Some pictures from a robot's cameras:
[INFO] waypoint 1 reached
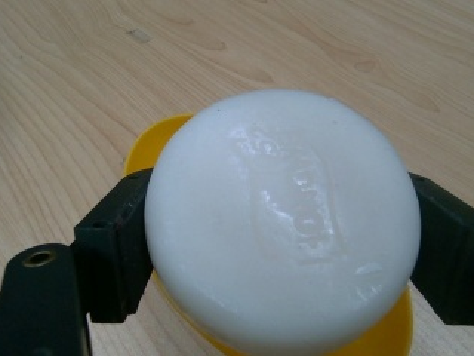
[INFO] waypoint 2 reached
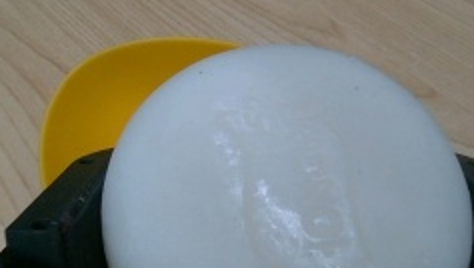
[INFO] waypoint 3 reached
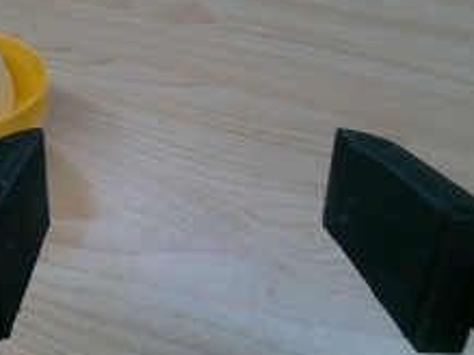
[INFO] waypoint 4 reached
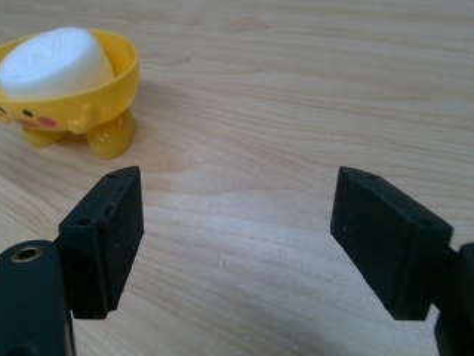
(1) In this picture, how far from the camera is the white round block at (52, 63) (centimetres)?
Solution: roughly 17.1 cm
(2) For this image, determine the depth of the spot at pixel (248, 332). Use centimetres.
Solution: roughly 13.6 cm
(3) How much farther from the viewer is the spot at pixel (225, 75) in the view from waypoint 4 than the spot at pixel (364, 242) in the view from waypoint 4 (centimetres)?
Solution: roughly 15.8 cm
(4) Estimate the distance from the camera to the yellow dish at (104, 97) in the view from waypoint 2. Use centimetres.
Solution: roughly 10.8 cm
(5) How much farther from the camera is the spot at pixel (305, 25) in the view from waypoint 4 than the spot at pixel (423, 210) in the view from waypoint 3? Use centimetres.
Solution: 19.6 cm
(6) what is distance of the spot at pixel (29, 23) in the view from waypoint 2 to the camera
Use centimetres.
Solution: roughly 20.6 cm
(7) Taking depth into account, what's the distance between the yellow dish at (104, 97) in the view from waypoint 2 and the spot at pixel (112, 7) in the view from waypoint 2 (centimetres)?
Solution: roughly 11.5 cm
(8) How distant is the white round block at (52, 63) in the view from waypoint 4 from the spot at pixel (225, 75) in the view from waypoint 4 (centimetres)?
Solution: roughly 12.4 cm
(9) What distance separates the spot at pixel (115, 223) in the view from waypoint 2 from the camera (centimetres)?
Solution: roughly 7.3 cm
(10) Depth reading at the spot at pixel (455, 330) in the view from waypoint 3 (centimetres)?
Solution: roughly 8.4 cm
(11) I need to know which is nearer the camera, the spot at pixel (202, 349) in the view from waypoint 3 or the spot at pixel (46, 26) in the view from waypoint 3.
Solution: the spot at pixel (202, 349) in the view from waypoint 3
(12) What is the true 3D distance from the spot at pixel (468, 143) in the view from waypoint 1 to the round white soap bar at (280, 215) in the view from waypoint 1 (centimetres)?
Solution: roughly 18.3 cm
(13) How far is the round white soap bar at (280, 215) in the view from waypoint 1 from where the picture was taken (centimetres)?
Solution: roughly 7.0 cm
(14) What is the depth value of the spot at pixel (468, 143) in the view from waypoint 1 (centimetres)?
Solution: roughly 19.2 cm
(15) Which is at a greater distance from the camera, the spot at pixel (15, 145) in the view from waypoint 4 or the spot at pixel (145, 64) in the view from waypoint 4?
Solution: the spot at pixel (145, 64) in the view from waypoint 4
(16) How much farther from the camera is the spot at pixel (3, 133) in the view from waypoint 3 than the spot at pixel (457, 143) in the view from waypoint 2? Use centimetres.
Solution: 2.9 cm
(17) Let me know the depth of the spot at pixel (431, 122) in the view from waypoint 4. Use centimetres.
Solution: roughly 19.7 cm
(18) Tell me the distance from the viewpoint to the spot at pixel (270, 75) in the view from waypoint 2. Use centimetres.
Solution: roughly 8.2 cm
